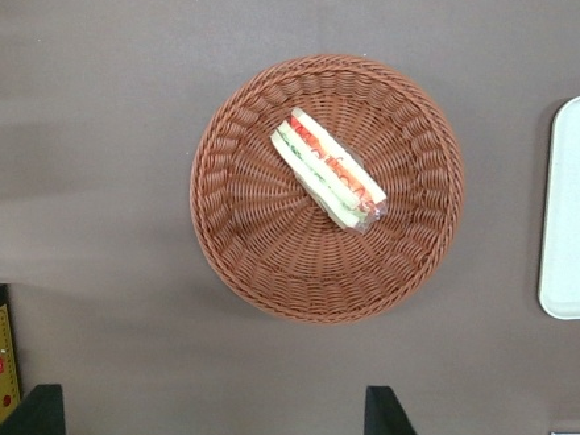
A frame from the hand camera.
**Question:** Along the viewing direction, how far away is point (514, 326)? Round it. Don't use digits.
**Answer:** Twenty-six inches.

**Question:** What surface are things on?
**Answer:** They are on a plain, smooth grey surface.

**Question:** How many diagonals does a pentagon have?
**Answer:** A pentagon has five diagonals.

**Question:** So how far is point (352, 376) from point (70, 301)? Round it. Don't use digits.
**Answer:** Fifteen inches.

**Question:** What's the camera's distance to point (534, 170)? Round it. Don't use digits.
**Answer:** Twenty-four inches.

**Question:** How far are point (450, 301) and the basket at (241, 224) from each other? Round it. Don't use digits.
**Answer:** Eleven inches.

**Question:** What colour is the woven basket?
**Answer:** Brown

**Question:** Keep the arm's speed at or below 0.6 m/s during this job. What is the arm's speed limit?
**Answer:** The arm's speed limit is 0.6 m/s.

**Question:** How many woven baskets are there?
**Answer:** Just one

